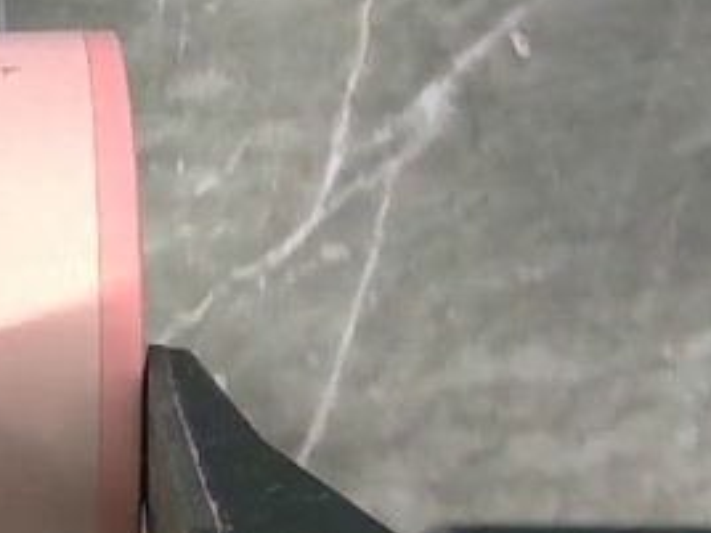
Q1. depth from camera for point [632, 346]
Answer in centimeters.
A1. Its depth is about 34.6 centimeters.

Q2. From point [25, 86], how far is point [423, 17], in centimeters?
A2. They're about 25.4 centimeters apart.

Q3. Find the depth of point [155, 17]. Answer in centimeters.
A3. Around 40.3 centimeters.

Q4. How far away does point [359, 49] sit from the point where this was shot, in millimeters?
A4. The camera is 383 millimeters from point [359, 49].

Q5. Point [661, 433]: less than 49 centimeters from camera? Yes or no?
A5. yes

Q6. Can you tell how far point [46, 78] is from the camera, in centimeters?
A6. Estimated at 14.3 centimeters.

